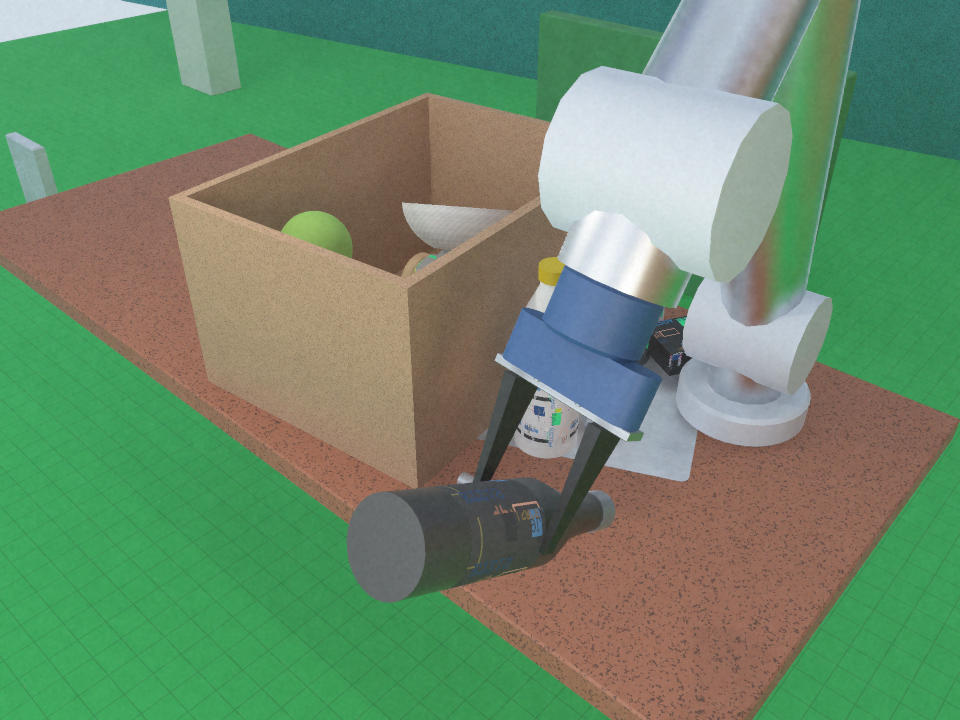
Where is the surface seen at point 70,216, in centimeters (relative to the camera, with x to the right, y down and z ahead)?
(-62.0, -21.7, 131.0)

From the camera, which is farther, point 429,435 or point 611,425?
point 429,435

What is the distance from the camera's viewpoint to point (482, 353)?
0.832 metres

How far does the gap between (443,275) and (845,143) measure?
3.064 metres

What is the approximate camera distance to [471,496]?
509 mm

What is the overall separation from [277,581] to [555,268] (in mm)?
1008

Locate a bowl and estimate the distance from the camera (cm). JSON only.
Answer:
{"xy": [449, 223], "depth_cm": 88.0}

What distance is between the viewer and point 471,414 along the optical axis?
0.856 m

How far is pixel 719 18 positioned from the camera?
1.636 ft

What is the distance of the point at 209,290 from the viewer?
87.3 centimetres

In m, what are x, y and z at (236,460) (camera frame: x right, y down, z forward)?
(-0.510, 0.210, 1.811)

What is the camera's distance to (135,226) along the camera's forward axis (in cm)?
128.3

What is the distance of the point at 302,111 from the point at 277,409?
2973mm

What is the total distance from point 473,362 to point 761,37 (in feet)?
1.353

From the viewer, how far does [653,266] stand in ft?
1.594

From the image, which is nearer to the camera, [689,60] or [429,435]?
[689,60]

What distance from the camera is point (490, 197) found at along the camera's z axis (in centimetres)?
110.8

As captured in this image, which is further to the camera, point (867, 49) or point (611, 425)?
point (867, 49)
